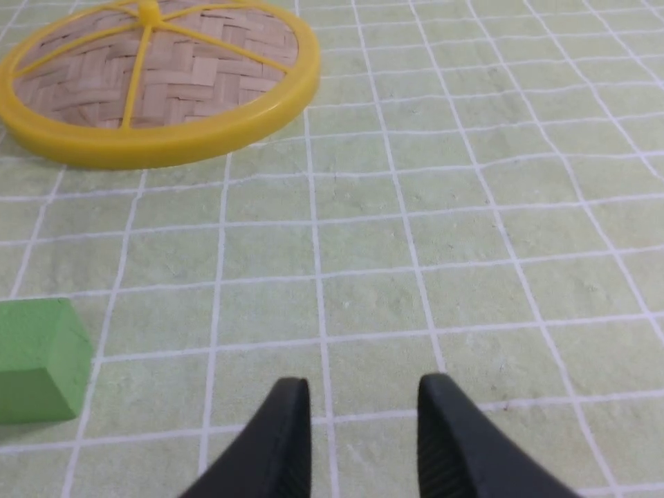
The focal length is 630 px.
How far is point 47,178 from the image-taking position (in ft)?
1.200

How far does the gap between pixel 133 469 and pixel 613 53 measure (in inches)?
16.49

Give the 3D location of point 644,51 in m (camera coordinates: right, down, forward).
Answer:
(0.226, -0.143, 0.457)

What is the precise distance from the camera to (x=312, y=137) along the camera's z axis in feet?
1.277

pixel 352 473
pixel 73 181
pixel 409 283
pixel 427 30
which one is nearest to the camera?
pixel 352 473

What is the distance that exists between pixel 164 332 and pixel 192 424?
0.050 m

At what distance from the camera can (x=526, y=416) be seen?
241mm

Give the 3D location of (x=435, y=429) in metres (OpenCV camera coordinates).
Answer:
(0.016, 0.028, 0.097)

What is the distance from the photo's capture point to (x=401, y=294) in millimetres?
289

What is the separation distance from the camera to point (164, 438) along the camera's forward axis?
23.9 cm

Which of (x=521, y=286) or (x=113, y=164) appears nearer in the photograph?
(x=521, y=286)

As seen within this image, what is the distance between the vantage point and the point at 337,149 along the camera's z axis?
37.8 cm

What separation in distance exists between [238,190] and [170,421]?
14.7 cm

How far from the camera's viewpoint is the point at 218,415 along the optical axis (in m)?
0.246

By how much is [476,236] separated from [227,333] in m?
0.133

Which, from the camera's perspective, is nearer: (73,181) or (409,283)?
(409,283)

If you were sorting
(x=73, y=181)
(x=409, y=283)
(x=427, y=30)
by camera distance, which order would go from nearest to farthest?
(x=409, y=283)
(x=73, y=181)
(x=427, y=30)

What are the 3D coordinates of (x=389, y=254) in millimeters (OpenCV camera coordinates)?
(28, 3, 310)

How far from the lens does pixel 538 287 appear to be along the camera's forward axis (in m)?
0.290

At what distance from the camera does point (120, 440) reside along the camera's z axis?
0.239m

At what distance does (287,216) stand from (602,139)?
19.6 cm

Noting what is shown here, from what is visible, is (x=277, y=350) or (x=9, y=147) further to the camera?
(x=9, y=147)

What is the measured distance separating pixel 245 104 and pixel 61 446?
0.739 feet
